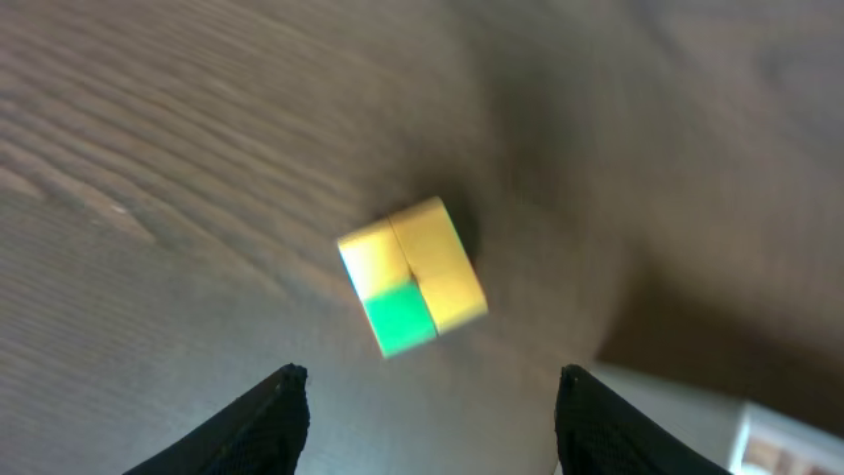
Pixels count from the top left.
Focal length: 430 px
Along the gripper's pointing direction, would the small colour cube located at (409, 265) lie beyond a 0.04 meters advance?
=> Yes
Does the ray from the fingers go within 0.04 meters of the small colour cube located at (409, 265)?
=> Yes
